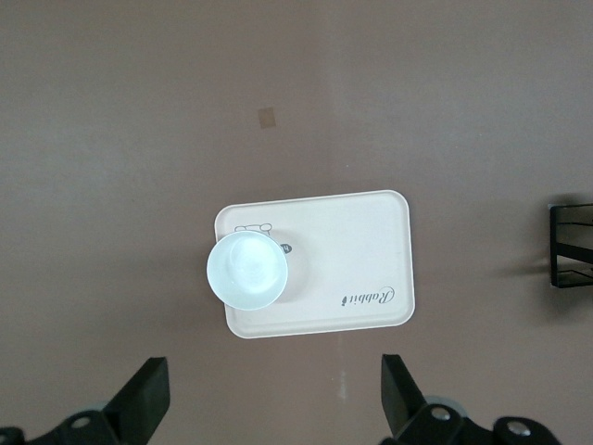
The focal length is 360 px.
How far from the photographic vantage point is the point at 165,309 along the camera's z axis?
0.593m

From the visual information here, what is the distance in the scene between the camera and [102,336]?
601 millimetres

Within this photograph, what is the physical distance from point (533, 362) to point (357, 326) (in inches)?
11.78

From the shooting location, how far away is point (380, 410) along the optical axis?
1.978ft

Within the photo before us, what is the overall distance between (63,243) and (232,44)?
41.9cm

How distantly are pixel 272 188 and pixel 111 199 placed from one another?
10.28 inches

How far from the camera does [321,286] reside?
0.581 meters

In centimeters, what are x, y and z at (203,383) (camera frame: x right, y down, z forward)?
(-16.3, 26.6, 60.6)

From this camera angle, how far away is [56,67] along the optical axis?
55.3cm

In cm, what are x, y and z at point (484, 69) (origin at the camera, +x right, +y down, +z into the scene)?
(28.0, -23.7, 53.9)

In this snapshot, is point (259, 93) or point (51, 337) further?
point (51, 337)

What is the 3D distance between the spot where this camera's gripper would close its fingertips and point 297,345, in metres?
0.451

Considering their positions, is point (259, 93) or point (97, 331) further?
point (97, 331)

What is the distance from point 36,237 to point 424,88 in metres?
0.665

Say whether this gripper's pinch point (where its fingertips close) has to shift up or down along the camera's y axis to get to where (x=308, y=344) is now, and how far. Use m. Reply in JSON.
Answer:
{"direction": "down", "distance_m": 0.133}

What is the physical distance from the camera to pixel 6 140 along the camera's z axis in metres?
0.567

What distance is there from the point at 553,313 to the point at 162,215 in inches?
25.73

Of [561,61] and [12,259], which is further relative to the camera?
[12,259]

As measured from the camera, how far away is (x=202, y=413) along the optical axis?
612 millimetres

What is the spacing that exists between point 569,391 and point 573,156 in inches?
15.22

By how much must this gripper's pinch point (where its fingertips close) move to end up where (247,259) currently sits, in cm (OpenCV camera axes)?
(-7.0, -1.1, 39.9)

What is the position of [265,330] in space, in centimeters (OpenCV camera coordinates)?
(-5.6, 17.1, 59.2)

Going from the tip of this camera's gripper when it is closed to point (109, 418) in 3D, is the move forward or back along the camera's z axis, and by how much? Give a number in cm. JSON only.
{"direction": "back", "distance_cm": 5.3}

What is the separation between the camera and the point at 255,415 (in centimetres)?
61.0

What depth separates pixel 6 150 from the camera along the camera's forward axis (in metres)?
0.569
